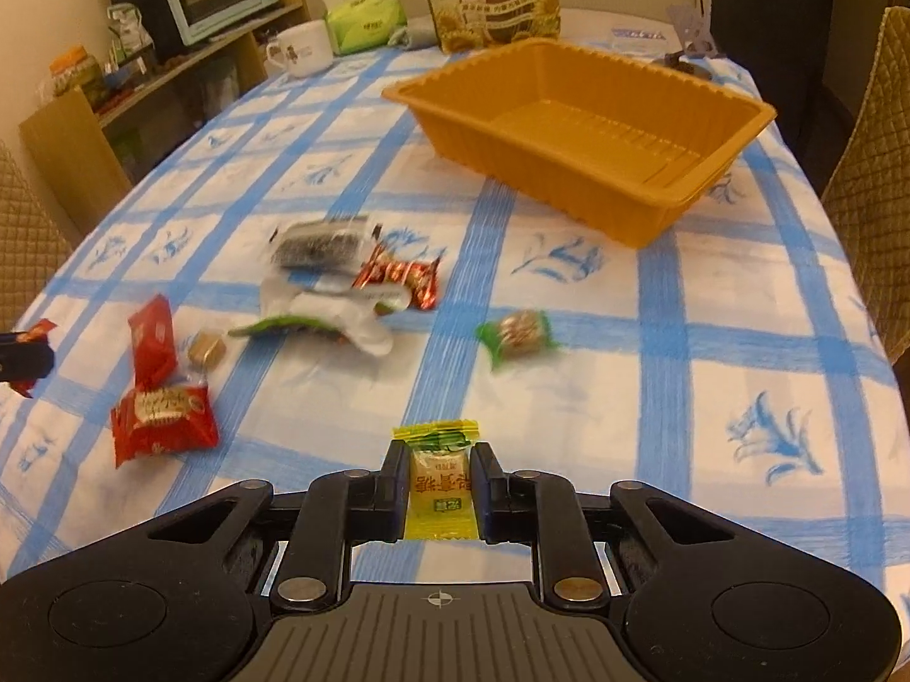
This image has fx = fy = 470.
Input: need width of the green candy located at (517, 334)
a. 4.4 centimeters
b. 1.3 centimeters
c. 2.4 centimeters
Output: c. 2.4 centimeters
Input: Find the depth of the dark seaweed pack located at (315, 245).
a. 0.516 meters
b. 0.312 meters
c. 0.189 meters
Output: b. 0.312 meters
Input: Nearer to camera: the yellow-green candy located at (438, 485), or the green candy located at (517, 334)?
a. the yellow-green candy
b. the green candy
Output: a. the yellow-green candy
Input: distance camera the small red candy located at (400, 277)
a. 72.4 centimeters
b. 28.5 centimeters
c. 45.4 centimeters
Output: b. 28.5 centimeters
